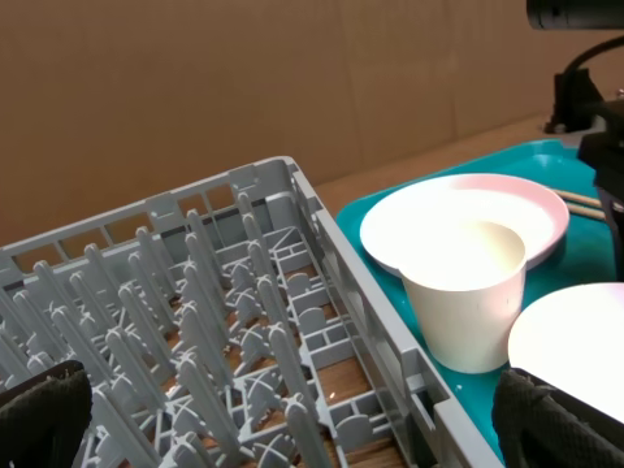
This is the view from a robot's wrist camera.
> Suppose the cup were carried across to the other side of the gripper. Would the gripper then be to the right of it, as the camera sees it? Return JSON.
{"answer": "yes"}
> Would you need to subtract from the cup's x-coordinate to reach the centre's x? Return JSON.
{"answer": "yes"}
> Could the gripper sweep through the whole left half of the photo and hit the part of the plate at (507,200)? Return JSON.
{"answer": "no"}
